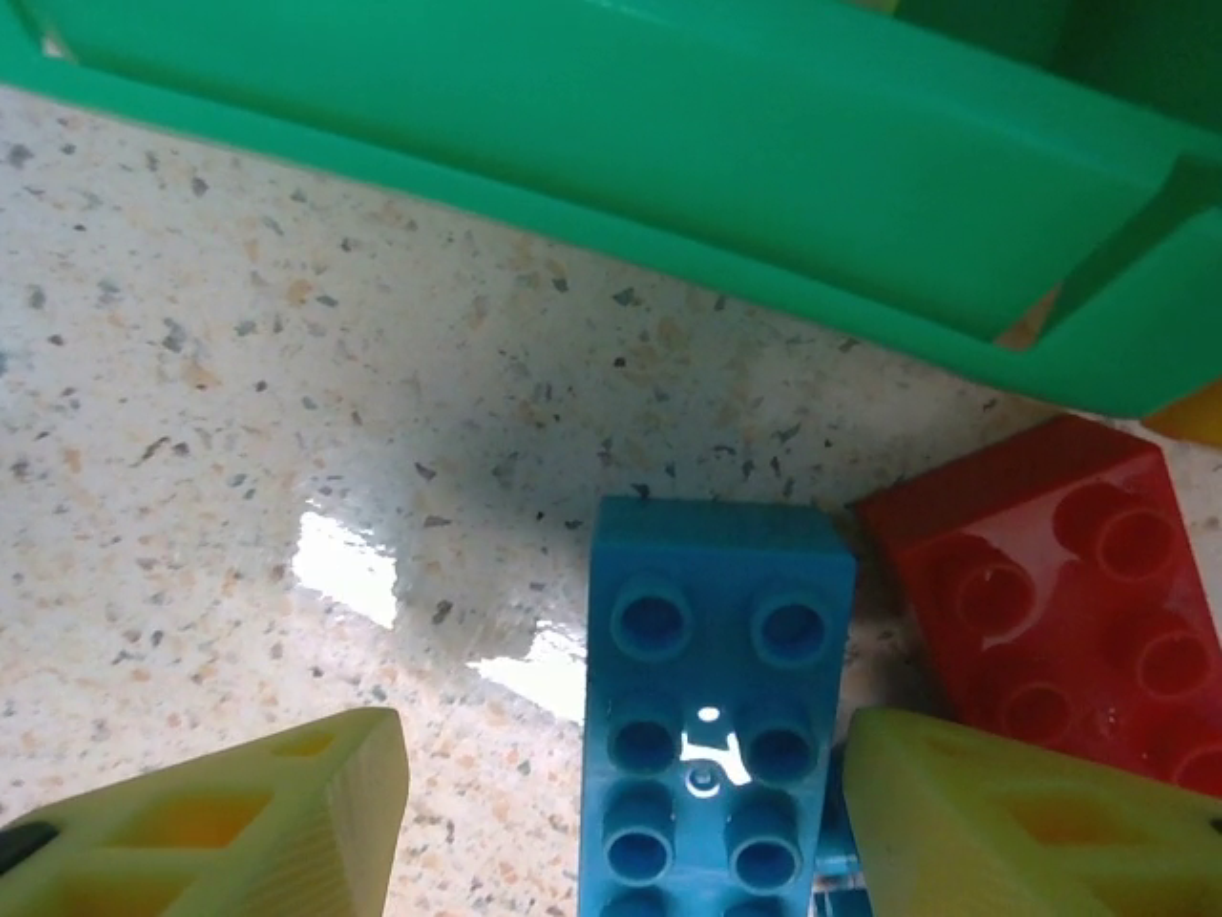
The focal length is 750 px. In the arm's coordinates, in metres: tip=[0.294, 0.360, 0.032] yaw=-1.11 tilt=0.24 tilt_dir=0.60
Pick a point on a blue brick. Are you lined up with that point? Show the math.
Blue brick: pixel (716, 686)
Where the gripper would land: (625, 743)
Gap right in the image: about 0.012 m
Gap up in the image: about 0.008 m
Image right, in the arm's axes = (cos(yaw), sin(yaw)) = (cos(-1.11), sin(-1.11)) = (0.445, -0.896)
Image up, in the arm's axes = (-sin(yaw), cos(yaw)) = (0.896, 0.445)
Move = gap right * image right + gap up * image up = 0.012 * (0.445, -0.896) + 0.008 * (0.896, 0.445) = (0.013, -0.007) m
New position = tip + move = (0.294, 0.360) + (0.013, -0.007) = (0.307, 0.353) m
Distance to move = sqrt(0.013^2 + (-0.007)^2) = 0.015 m
Lined up (within 0.02 m)? 0.015 < 0.02, so yes
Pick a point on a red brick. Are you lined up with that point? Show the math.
Red brick: pixel (1060, 612)
Where the gripper would land: (625, 743)
Gap right in the image: about 0.052 m
Gap up in the image: about 0.017 m
Image right, in the arm's axes = (cos(yaw), sin(yaw)) = (cos(-1.11), sin(-1.11)) = (0.445, -0.896)
Image up, in the arm's axes = (-sin(yaw), cos(yaw)) = (0.896, 0.445)
Move = gap right * image right + gap up * image up = 0.052 * (0.445, -0.896) + 0.017 * (0.896, 0.445) = (0.038, -0.039) m
New position = tip + move = (0.294, 0.360) + (0.038, -0.039) = (0.332, 0.321) m
Distance to move = sqrt(0.038^2 + (-0.039)^2) = 0.054 m
Lined up (within 0.02 m)? 0.054 >= 0.02, so no
